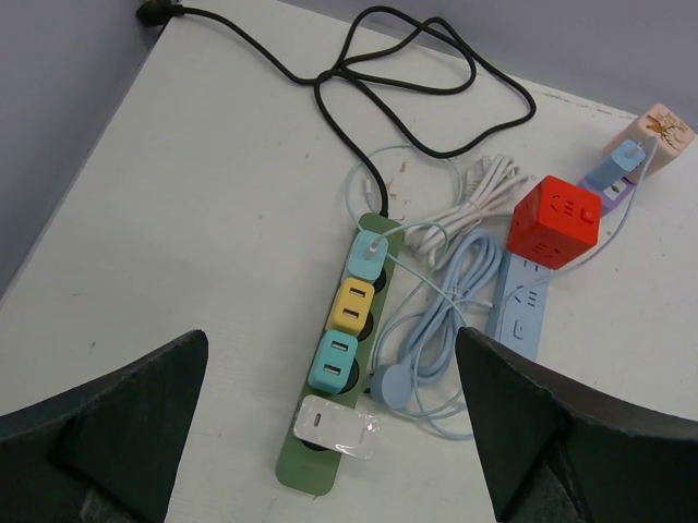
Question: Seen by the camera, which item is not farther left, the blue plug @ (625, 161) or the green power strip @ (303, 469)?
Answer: the blue plug

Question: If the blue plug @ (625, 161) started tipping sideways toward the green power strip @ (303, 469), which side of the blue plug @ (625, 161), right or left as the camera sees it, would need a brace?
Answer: left

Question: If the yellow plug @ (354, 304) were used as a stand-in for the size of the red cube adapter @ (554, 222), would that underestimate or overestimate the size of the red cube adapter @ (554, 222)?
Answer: underestimate

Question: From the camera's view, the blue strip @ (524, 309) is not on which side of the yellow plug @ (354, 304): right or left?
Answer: left

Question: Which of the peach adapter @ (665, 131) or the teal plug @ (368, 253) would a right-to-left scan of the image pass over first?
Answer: the peach adapter

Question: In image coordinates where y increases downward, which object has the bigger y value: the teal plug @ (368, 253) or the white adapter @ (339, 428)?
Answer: the white adapter

